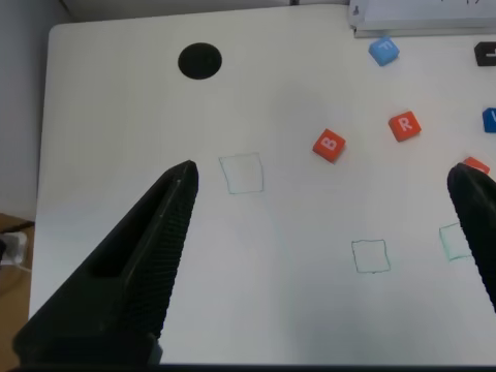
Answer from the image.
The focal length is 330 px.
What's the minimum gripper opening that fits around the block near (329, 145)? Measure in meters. Maybe 0.032m.
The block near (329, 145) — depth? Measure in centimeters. Estimated at 41.2cm.
